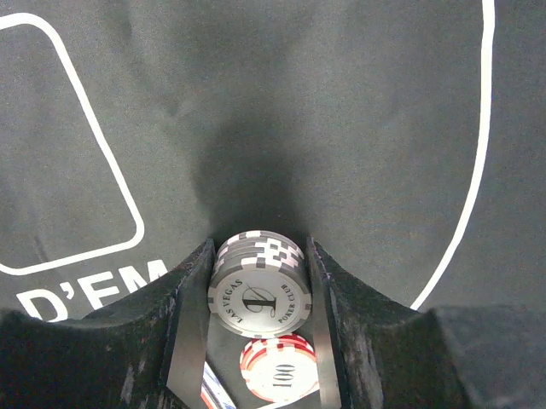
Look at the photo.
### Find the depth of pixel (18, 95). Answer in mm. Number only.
122

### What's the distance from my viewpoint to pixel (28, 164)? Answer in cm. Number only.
13.2

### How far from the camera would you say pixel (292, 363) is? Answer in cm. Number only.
17.0

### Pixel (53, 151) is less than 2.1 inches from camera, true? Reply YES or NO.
NO.

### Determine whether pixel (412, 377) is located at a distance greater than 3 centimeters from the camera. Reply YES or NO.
YES.

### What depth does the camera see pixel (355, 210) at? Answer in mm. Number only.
150

